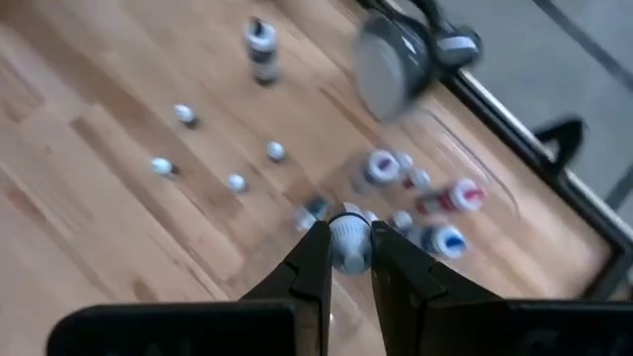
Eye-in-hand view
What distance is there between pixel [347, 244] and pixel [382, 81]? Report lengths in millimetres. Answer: 314 mm
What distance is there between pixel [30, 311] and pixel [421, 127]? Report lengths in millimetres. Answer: 526 mm
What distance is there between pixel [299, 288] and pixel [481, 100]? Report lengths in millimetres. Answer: 467 mm
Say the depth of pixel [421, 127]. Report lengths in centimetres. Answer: 44.8 cm
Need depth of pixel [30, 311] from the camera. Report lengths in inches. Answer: 14.0 in
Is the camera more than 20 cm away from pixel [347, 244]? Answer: no
